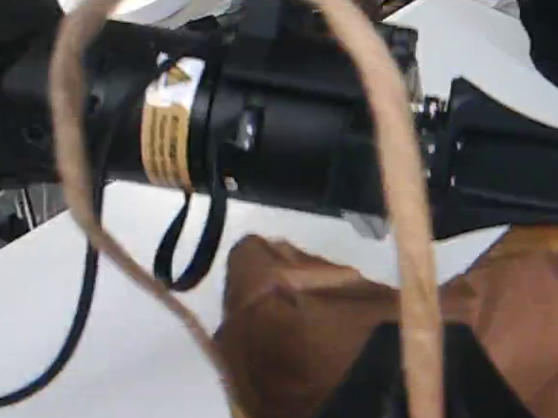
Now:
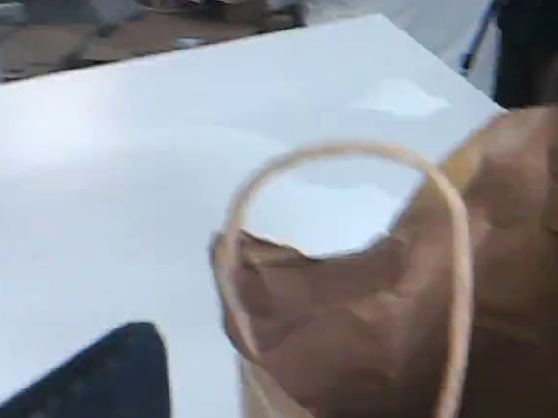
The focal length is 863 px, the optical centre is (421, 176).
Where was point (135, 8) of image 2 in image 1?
hidden
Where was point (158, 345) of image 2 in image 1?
on the gripper
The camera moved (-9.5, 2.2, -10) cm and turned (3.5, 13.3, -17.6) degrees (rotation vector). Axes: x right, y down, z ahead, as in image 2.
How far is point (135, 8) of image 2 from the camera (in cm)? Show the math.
In image 1: hidden, so can't triangulate
Depth by eye ≈ 274.0 cm
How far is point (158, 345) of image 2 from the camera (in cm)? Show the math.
In image 1: it moves with the camera, so can't triangulate
Depth by eye ≈ 11.5 cm
